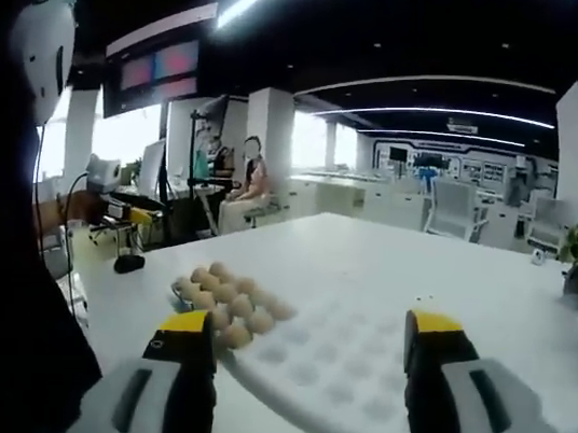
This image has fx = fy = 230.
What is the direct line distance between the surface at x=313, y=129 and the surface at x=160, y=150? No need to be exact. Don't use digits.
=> five hundred forty centimetres
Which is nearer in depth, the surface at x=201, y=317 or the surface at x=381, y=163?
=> the surface at x=201, y=317
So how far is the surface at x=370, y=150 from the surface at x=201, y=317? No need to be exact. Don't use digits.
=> six hundred forty centimetres
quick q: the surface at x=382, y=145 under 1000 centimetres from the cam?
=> yes
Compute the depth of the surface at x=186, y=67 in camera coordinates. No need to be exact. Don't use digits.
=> sixty centimetres
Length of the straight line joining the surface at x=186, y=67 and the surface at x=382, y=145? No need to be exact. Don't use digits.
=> six hundred eight centimetres
